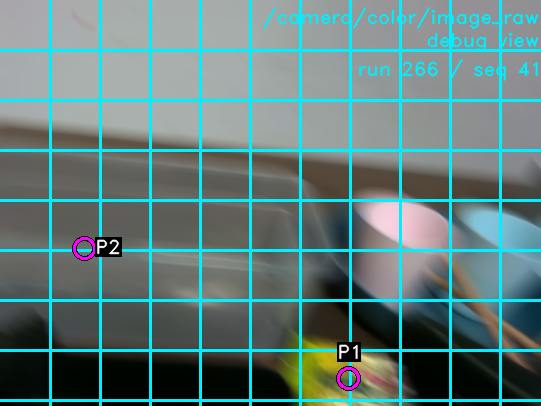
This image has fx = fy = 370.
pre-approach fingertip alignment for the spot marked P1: right: 83 mm / down: 133 mm
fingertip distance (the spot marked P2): 146 mm
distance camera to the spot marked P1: 236 mm
